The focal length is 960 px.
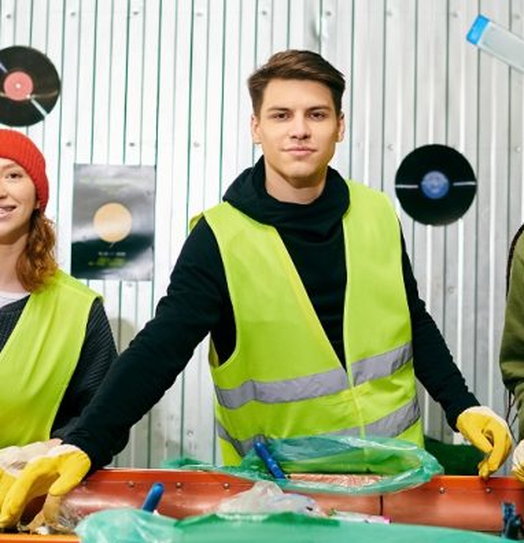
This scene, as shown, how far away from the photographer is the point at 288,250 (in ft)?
6.98

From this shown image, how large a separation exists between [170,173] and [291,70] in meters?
1.49

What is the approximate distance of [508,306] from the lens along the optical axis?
2287mm

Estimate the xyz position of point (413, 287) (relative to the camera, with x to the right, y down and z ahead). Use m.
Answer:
(0.35, 0.04, 2.24)

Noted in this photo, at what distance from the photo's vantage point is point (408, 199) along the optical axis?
3.51 metres

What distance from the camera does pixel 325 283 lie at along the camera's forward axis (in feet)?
6.95

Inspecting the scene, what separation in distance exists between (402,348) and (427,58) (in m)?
1.71

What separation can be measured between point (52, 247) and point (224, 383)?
0.61 m

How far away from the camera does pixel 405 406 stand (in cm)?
214

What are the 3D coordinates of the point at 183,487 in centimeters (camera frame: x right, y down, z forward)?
(-14, 38, 170)

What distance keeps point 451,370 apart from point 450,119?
1.62 metres

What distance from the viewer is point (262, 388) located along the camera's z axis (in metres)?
2.12

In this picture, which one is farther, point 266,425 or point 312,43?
point 312,43

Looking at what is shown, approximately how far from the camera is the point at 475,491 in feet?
5.66

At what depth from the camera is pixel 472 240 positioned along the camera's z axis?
3526mm

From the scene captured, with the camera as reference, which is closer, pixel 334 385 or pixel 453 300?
pixel 334 385

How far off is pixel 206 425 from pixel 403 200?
109cm

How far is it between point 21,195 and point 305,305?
778 millimetres

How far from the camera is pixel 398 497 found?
5.65 ft

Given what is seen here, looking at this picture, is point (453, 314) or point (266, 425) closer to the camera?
point (266, 425)

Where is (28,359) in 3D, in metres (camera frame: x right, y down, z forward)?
(-0.55, 0.21, 2.26)
